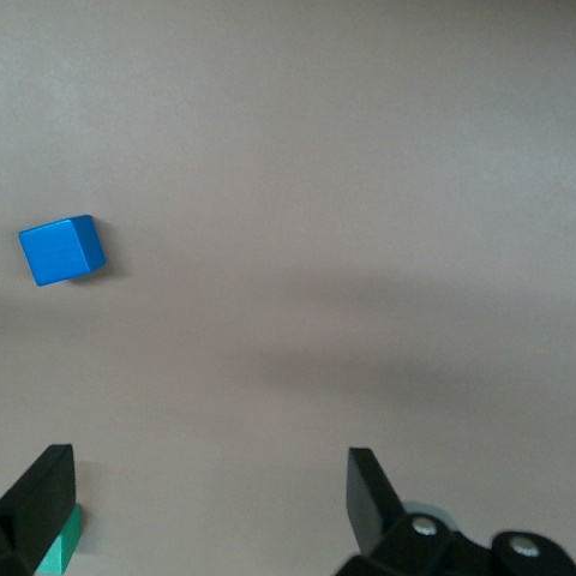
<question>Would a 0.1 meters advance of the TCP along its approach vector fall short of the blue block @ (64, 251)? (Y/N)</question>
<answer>Y</answer>
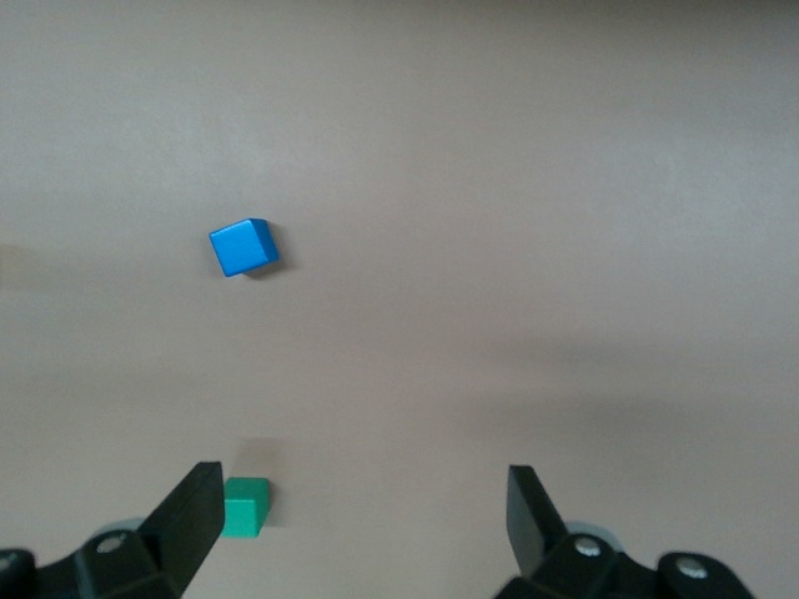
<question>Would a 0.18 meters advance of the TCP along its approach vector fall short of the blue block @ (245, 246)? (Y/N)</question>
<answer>Y</answer>
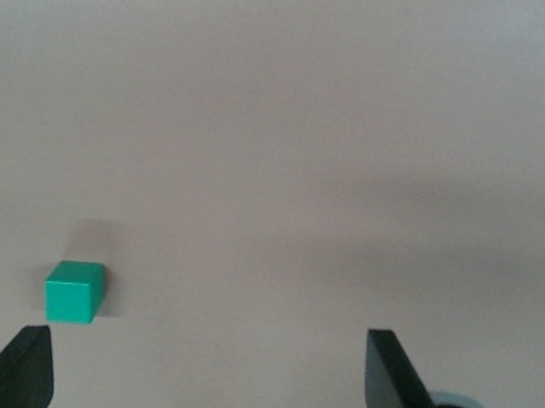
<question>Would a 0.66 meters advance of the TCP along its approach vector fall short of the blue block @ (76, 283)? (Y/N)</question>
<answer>N</answer>
